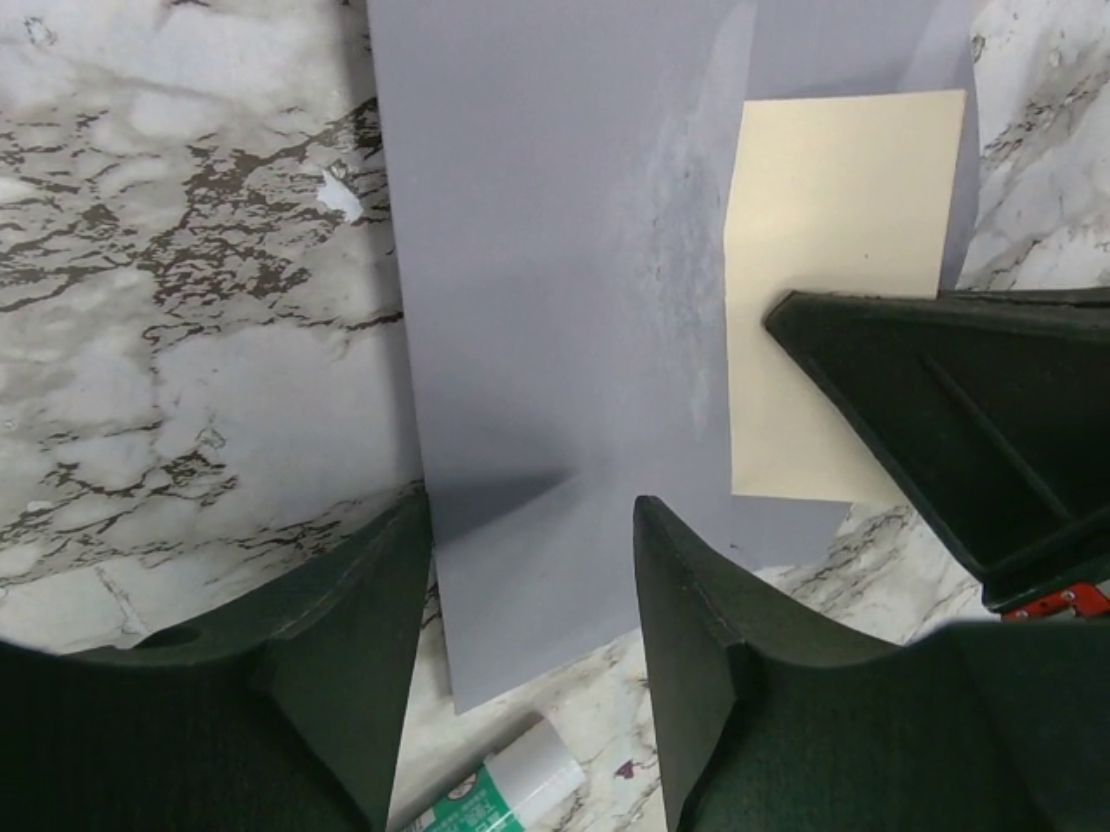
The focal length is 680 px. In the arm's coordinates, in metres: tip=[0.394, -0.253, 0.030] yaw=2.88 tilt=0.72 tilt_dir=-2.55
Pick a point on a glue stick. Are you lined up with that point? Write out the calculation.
Glue stick: pixel (533, 775)
Where the gripper would land if lowered straight down: (502, 487)
Error right in the picture ≈ 0.001 m
Error up in the picture ≈ -0.081 m
Picture right, in the arm's axes = (cos(yaw), sin(yaw)) = (cos(2.88), sin(2.88)) = (-0.966, 0.259)
Picture up, in the arm's axes = (-sin(yaw), cos(yaw)) = (-0.259, -0.966)
Move = error right × picture right + error up × picture up = 0.001 × (-0.966, 0.259) + (-0.081) × (-0.259, -0.966) = (0.020, 0.079) m
Goal = tip + move = (0.394, -0.253) + (0.020, 0.079) = (0.414, -0.174) m
Length of the move = √(0.020² + 0.079²) = 0.081 m
Lined up (within 0.02 m)? 0.081 ≥ 0.02, so no
